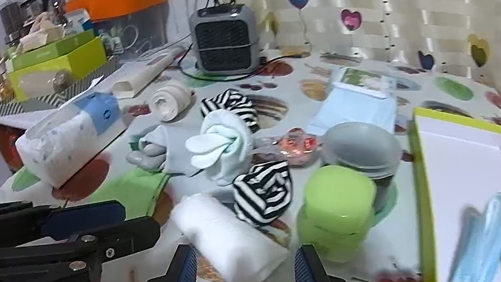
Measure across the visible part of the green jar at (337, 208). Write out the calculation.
Real size: about 6.7 cm
Edge pixels: (326, 258), (347, 168)
Size in the image = sqrt((347 - 326)^2 + (258 - 168)^2) = 92 px
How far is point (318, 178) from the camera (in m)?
0.204
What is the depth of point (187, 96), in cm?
41.9
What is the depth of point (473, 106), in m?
0.387
